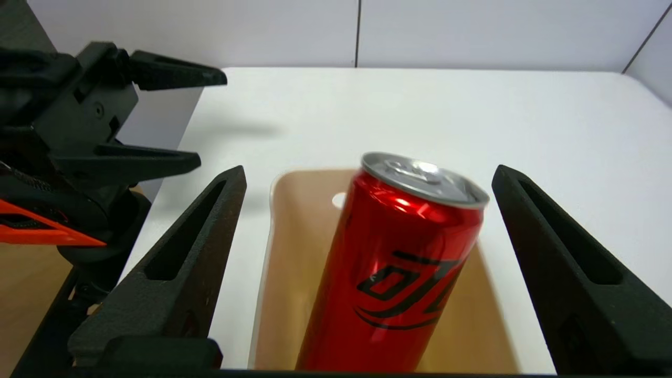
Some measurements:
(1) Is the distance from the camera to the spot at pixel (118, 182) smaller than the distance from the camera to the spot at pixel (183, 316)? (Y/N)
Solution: N
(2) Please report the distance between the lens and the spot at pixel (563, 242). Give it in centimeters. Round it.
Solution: 9 centimeters
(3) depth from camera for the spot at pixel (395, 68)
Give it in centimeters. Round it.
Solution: 52 centimeters
